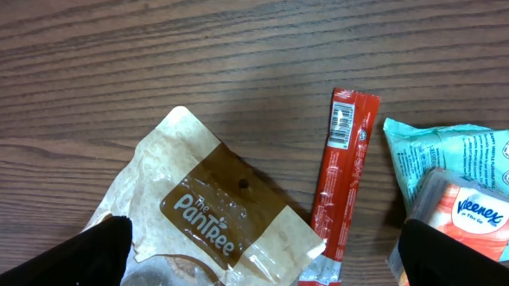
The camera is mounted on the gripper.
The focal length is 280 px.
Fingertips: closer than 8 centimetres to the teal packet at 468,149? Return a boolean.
false
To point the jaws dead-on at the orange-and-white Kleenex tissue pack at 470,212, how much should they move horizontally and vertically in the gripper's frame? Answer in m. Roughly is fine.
In the gripper frame, pointing the fingers straight at the orange-and-white Kleenex tissue pack at 470,212 calls for a shift of 0.12 metres to the right and 0.04 metres down.
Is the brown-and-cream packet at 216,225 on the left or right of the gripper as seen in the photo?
Relative to my fingers, the brown-and-cream packet at 216,225 is on my left.
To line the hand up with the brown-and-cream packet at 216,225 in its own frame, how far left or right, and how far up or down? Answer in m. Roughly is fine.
To line the gripper up with the brown-and-cream packet at 216,225 in its own frame, it should move 0.04 metres to the left and 0.07 metres down.
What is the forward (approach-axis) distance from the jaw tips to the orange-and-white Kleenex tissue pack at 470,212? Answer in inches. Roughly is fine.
The orange-and-white Kleenex tissue pack at 470,212 lies ahead of the gripper tips, along the gripper axis, by 2 inches.
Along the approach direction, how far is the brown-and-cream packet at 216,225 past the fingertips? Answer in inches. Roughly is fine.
Along where the gripper points, the separation between its tips and the brown-and-cream packet at 216,225 is 3 inches.
